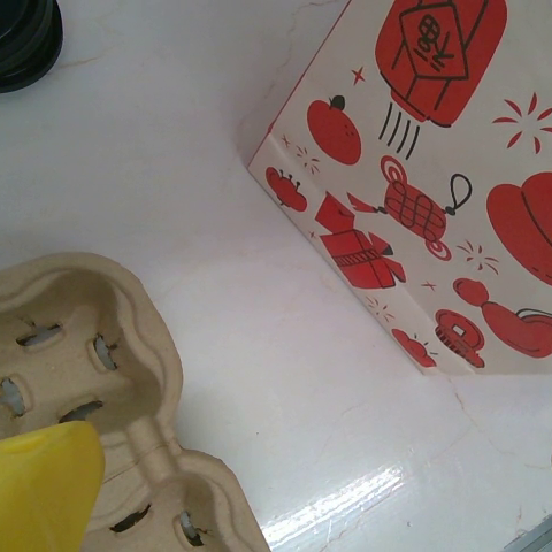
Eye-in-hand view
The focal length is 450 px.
Tool tip moves 7.4 cm along its heading. Still short of the brown pulp insert near (x=61, y=338) afterwards?
Answer:
Yes.
side-to-side offset of the brown pulp insert near (x=61, y=338) from fingertips
Answer:
14.1 cm left.
